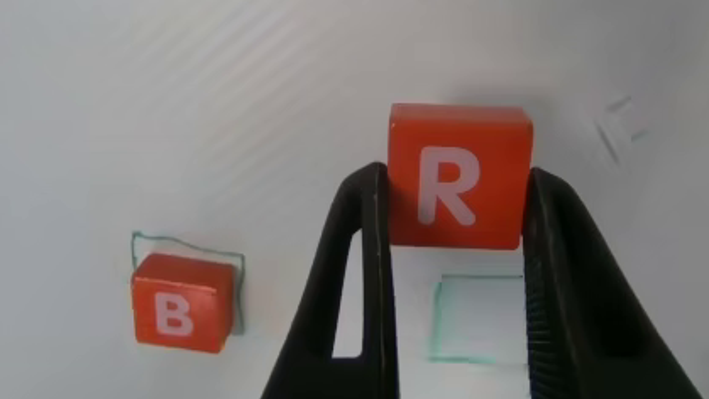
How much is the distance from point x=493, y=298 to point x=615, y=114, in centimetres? My estimate is 7.5 centimetres.
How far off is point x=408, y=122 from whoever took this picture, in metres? Estimated at 0.112 metres.
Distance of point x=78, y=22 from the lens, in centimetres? 16.8 centimetres or so.
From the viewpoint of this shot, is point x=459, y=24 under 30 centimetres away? yes
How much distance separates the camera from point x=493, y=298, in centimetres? About 19.2 centimetres.
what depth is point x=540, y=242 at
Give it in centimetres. Depth: 9.9 centimetres.
